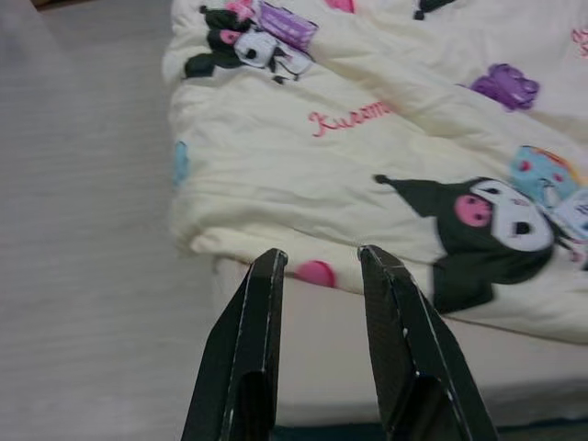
I need to know which is nearer the camera, the spot at (401,402) or the spot at (193,204). -> The closer one is the spot at (401,402).
From the spot at (401,402), how far is the spot at (544,248)? -> My estimate is 0.41 m.
What is the depth value of the spot at (558,220)? -> Roughly 0.43 m from the viewpoint.
Compare the depth of the spot at (544,248) and the spot at (85,231); which is closer to the camera? -> The nearer one is the spot at (544,248).
